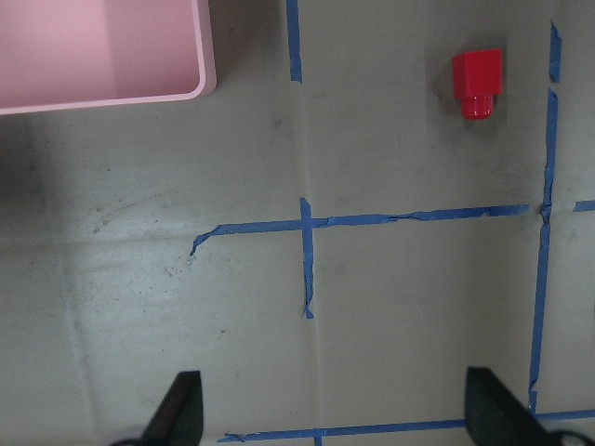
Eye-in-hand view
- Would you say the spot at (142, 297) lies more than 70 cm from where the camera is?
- No
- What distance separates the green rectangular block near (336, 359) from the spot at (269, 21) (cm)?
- The camera can't see the green rectangular block from here.
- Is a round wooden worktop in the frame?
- No
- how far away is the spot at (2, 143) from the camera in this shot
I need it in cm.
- It's 40.7 cm away.
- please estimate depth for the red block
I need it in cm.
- The depth is 36.7 cm.
